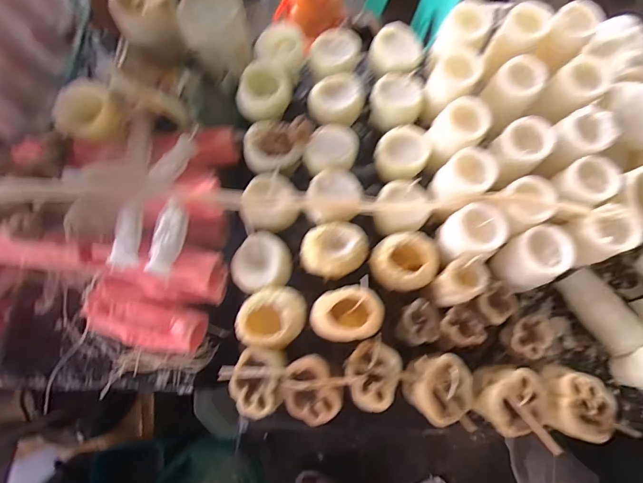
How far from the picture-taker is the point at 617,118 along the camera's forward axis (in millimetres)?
466

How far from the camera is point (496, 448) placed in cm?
104.4

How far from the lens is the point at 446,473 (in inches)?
40.34

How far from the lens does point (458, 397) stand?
15.80 inches

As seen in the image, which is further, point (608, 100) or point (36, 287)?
point (36, 287)

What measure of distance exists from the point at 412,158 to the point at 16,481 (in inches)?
47.45

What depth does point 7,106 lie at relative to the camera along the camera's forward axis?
0.574m

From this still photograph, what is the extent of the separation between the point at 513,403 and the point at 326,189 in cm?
33.2

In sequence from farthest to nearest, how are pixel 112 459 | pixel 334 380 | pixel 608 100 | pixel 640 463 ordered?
pixel 112 459 > pixel 640 463 > pixel 608 100 > pixel 334 380

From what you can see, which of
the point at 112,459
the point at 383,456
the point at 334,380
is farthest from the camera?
the point at 383,456

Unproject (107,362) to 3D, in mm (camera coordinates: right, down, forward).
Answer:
(-282, 159, 476)

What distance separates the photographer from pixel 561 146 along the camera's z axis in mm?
463

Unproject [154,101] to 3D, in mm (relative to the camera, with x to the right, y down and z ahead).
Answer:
(-241, -202, 520)

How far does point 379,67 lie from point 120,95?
384mm

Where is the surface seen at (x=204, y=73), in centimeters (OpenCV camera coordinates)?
(-19.3, -27.7, 59.4)

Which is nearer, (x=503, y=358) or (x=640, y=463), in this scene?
(x=503, y=358)

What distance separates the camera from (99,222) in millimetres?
487

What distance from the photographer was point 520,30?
19.57 inches

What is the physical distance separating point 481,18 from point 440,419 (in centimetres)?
51.6

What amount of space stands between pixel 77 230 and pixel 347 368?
0.376 m

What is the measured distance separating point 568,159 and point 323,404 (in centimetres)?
43.1

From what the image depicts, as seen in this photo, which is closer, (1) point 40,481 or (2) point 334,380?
(2) point 334,380

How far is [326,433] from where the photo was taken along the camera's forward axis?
3.484ft
